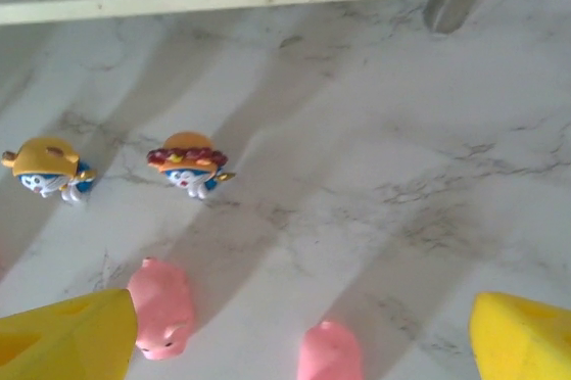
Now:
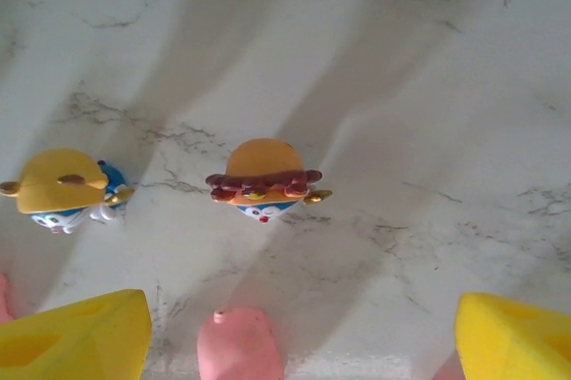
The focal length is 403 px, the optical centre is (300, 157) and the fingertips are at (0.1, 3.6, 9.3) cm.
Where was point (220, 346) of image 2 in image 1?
[145, 283]
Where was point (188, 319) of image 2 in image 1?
[125, 277]
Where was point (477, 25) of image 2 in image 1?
[346, 75]
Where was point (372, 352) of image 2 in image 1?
[266, 307]
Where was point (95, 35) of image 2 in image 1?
[87, 74]
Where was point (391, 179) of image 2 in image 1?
[286, 176]
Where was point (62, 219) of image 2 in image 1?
[43, 180]
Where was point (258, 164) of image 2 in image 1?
[181, 142]
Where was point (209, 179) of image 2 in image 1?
[148, 154]
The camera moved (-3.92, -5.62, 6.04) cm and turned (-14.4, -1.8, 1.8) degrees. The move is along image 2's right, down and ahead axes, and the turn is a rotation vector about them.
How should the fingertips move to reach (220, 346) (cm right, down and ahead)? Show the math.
Same point in image 1: (145, 283)
Lens distortion: small
Corrected for the turn = (145, 283) rotated by (14.4, 1.8, -1.8) degrees = (168, 181)
Shift in y = 181 − 346 = -165 px
Pixels from centre = 181 − 157 = 24 px
Depth = (focal length × move down − pixels from centre × move ahead) ÷ shift = (403 × (-5.62) − 24 × 6.04) ÷ (-165) = (-2264.86 − 144.96) ÷ (-165) = -2409.82 ÷ (-165) = 14.6 cm
Right of the camera = (x − centre x) × depth ÷ focal length = (220 − 300) × 14.6 ÷ 403 = -2.9 cm
Down from the camera = (y − centre y) × depth ÷ focal length = (346 − 157) × 14.6 ÷ 403 = 6.8 cm
Offset = (right, down, depth) − fingertips = (-2.9, 6.8, 14.6) − (0.1, 3.6, 9.3) = (-3.0, 3.2, 5.3) cm
Between the fingers? no
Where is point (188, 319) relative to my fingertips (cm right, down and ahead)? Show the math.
Same point in image 1: (125, 277)
Lens distortion: small
Corrected for the turn = (125, 277) rotated by (14.4, 1.8, -1.8) degrees = (149, 176)
Shift in y = 176 − 319 = -143 px
Pixels from centre = 176 − 157 = 19 px
Depth = (focal length × move down − pixels from centre × move ahead) ÷ shift = (403 × (-5.62) − 19 × 6.04) ÷ (-143) = (-2264.86 − 114.76) ÷ (-143) = -2379.62 ÷ (-143) = 16.6 cm
Right of the camera = (x − centre x) × depth ÷ focal length = (188 − 300) × 16.6 ÷ 403 = -4.6 cm
Down from the camera = (y − centre y) × depth ÷ focal length = (319 − 157) × 16.6 ÷ 403 = 6.7 cm
Offset = (right, down, depth) − fingertips = (-4.6, 6.7, 16.6) − (0.1, 3.6, 9.3) = (-4.7, 3.1, 7.3) cm
Between the fingers? no
